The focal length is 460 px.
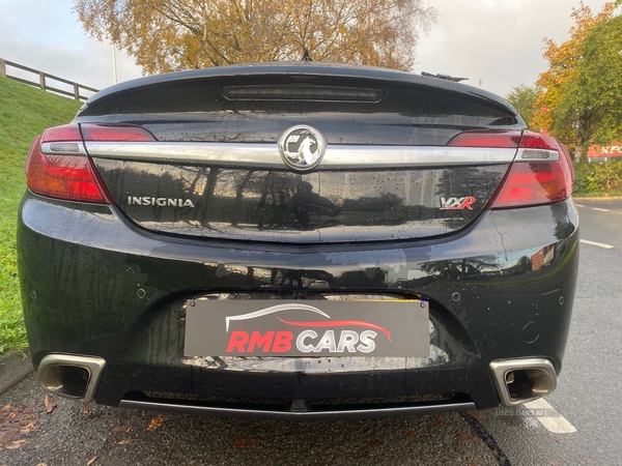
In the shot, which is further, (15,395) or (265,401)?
(15,395)

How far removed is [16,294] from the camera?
3273 millimetres

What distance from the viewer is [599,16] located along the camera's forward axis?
24016 millimetres

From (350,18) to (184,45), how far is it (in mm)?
6439

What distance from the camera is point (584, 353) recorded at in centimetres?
280

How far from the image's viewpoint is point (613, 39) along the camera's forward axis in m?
17.5

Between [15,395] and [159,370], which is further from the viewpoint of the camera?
[15,395]

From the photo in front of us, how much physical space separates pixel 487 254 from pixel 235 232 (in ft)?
2.48

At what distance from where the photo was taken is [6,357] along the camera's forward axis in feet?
8.02

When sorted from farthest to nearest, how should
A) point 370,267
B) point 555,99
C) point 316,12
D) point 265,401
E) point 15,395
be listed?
1. point 555,99
2. point 316,12
3. point 15,395
4. point 265,401
5. point 370,267

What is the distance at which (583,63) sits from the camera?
1856 cm

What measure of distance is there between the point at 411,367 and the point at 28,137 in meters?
13.0

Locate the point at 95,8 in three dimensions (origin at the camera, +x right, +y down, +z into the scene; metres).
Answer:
(-7.73, -8.07, 16.67)

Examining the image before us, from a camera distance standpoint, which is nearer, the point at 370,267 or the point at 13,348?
the point at 370,267

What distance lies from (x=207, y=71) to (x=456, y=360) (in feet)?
3.83

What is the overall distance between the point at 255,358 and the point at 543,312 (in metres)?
0.89

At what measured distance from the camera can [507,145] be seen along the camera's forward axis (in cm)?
144

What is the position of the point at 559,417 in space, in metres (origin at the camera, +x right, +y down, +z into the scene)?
(1.11, 0.83, 2.08)

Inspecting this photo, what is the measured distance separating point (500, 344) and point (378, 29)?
1812 centimetres

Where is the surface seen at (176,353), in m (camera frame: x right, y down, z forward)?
(-0.39, 0.35, 1.34)

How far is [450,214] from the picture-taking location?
1411 mm

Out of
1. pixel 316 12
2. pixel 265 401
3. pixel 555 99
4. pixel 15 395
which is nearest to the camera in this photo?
pixel 265 401

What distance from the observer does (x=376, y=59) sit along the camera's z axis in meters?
17.5
